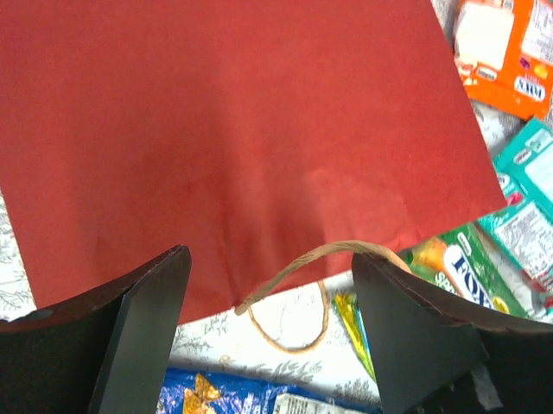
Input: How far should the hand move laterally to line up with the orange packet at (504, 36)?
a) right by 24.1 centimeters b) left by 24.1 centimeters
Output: a)
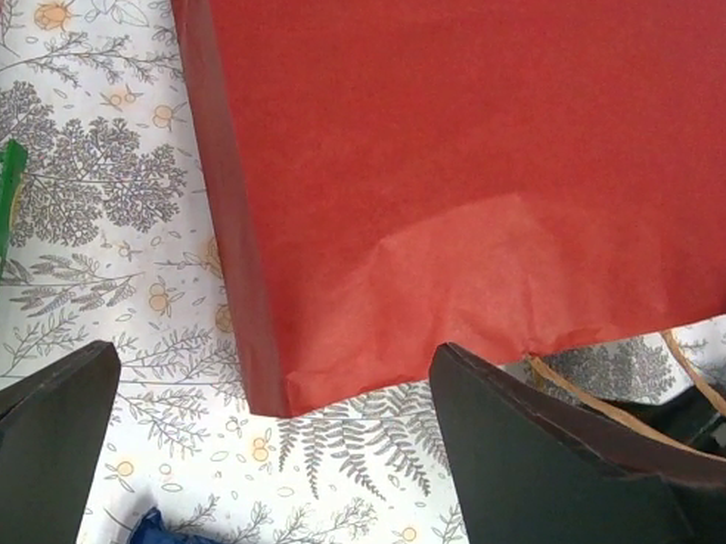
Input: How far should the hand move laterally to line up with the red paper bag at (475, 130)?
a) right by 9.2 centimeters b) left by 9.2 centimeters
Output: a)
